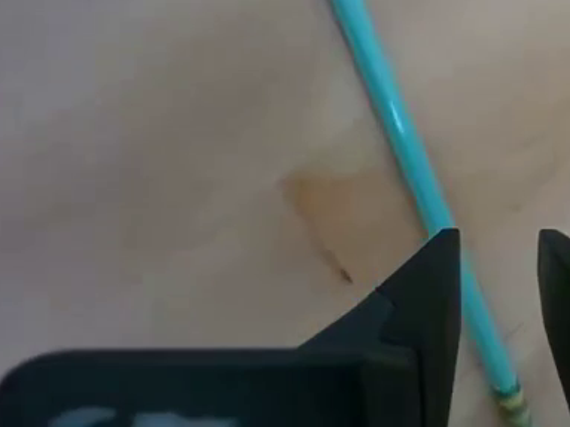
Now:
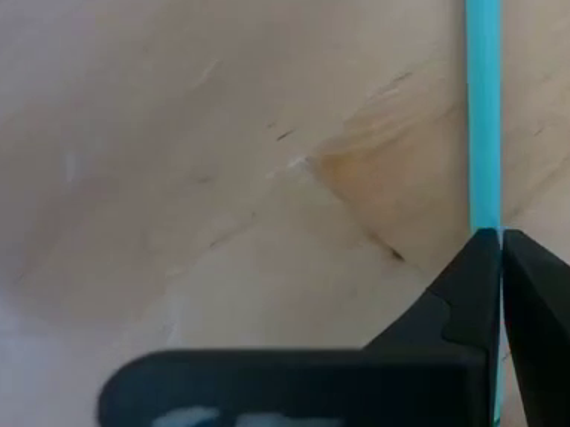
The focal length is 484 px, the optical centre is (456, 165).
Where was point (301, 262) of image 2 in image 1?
[263, 270]
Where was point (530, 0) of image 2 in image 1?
[469, 77]
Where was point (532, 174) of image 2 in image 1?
[469, 218]
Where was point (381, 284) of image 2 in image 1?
[331, 301]
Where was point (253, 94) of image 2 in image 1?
[245, 125]
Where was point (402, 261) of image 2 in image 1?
[350, 281]
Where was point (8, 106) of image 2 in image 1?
[62, 113]
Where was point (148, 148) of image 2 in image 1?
[157, 157]
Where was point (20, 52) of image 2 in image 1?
[81, 76]
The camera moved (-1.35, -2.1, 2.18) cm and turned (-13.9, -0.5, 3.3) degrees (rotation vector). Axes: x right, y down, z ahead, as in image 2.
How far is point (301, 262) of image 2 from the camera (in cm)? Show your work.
In image 1: (263, 270)
Lens distortion: small
Without the rotation = (263, 270) rotated by (13.9, 0.5, -3.3) degrees = (275, 161)
Parallax in y = 161 - 262 = -101 px
Pixels from centre = 161 - 165 = -4 px
Depth = (focal length * move down - pixels from centre * move ahead) / parallax = (484 * (-2.1) - (-4) * 2.18) / (-101) = (-1016.4 - (-8.72)) / (-101) = -1007.68 / (-101) = 10.0 cm
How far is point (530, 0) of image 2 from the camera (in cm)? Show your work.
In image 1: (469, 77)
Lens distortion: small
Without the rotation = (469, 77) rotated by (13.9, 0.5, -3.3) degrees = (465, -53)
Parallax in x = 465 - 530 = -65 px
Pixels from centre = 465 - 456 = 9 px
Depth = (focal length * move right - pixels from centre * move ahead) / parallax = (484 * (-1.35) - 9 * 2.18) / (-65) = (-653.4 - 19.62) / (-65) = -673.02 / (-65) = 10.4 cm
